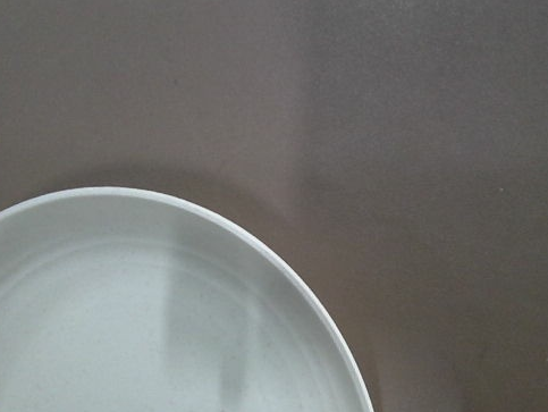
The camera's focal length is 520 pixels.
the cream plate near (101, 341) distance to camera (centimeters): 21.1
